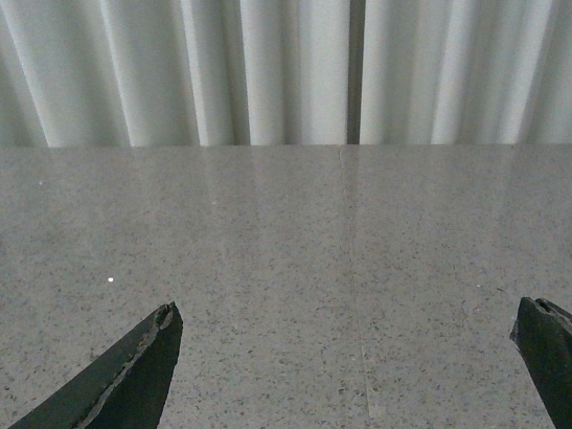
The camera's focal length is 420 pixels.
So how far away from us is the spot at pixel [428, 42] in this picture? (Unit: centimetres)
60.7 cm
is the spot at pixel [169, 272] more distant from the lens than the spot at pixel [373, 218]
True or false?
false
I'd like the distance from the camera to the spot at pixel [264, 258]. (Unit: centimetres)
39.9 cm
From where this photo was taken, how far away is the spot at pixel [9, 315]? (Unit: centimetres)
34.2 cm
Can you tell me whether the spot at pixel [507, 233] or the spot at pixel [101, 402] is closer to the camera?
the spot at pixel [101, 402]
